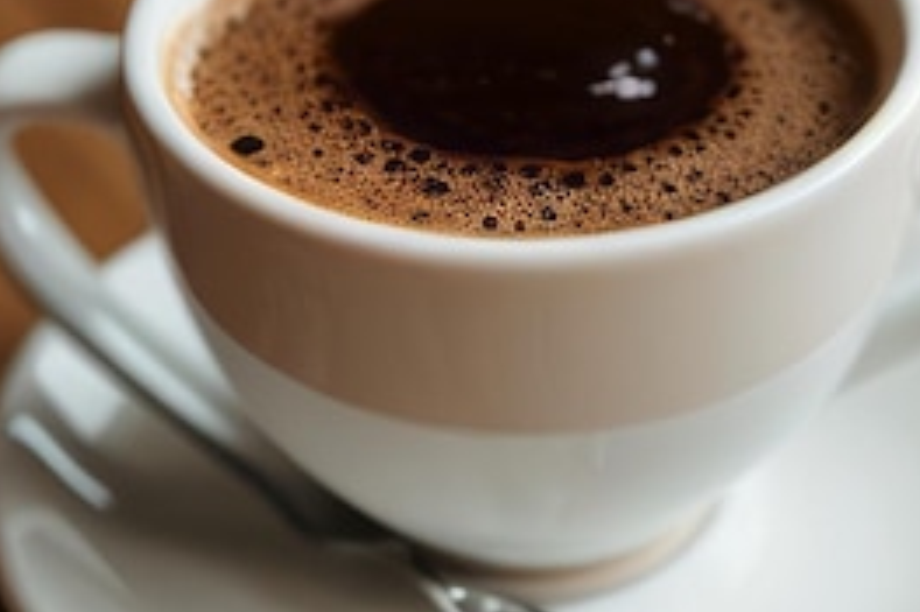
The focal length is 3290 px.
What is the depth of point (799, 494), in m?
0.416
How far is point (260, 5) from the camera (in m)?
0.417
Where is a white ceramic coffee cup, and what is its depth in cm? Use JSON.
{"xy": [547, 326], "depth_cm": 36.0}
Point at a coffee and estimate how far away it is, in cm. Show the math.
Position in the image: (522, 64)
Edge pixels: (173, 71), (879, 71)
Size in the image = 879 - 173 = 706 px
Actual size ≈ 8.6 cm
Depth = focal length · actual size / size in the image = 3290 · 8.6 / 706 = 40.1 cm
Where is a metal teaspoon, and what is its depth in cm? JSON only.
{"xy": [355, 526], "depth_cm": 40.9}
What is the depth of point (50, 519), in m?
0.407
